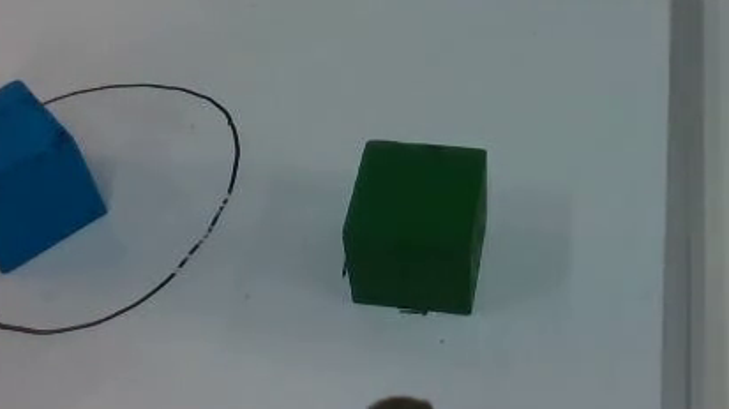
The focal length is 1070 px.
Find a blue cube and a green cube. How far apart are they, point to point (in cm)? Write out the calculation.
Blue cube: pixel (15, 173), depth ≈ 42.5 cm
Green cube: pixel (417, 226), depth ≈ 39.4 cm
Gap in the image plane ≈ 16.0 cm
Depth gap = 42.5 - 39.4 = 3.1 cm
Total distance = √(gap in the image plane² + depth gap²) = √(16.0² + 3.1²) = 16.3 cm
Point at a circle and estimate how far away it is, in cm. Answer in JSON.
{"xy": [217, 214], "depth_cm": 46.8}
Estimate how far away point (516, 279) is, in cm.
44.0
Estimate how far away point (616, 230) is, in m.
0.455
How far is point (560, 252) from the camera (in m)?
0.448
